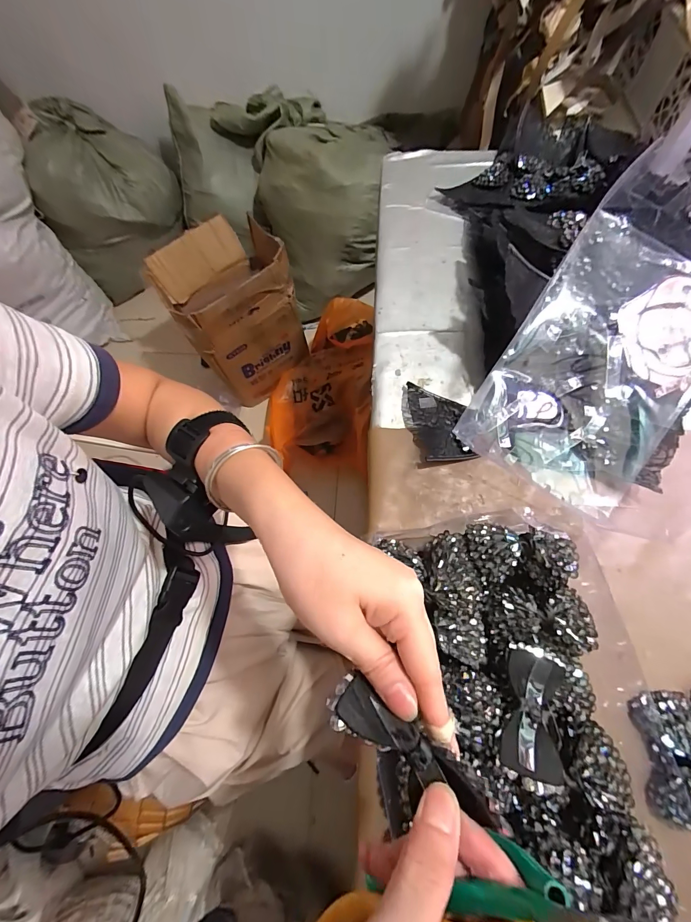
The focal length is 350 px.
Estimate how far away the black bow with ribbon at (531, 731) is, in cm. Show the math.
Edge pixels: (529, 650), (531, 791)
Physical span ≈ 11.2 cm
Span in the image = √((531 − 529)² + (791 − 650)²) = 141 px
Depth = focal length × physical span ÷ span in the image = 350 × 11.2 ÷ 141 = 27.8 cm
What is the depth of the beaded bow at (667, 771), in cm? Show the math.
Edge pixels: (660, 690), (660, 818)
Physical span ≈ 10.6 cm
Span in the image = 818 − 690 = 128 px
Depth = focal length × physical span ÷ span in the image = 350 × 10.6 ÷ 128 = 29.0 cm
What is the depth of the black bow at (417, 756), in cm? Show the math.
Edge pixels: (349, 674), (497, 830)
Physical span ≈ 10.9 cm
Span in the image = √((497 − 349)² + (830 − 674)²) = 215 px
Depth = focal length × physical span ÷ span in the image = 350 × 10.9 ÷ 215 = 17.7 cm
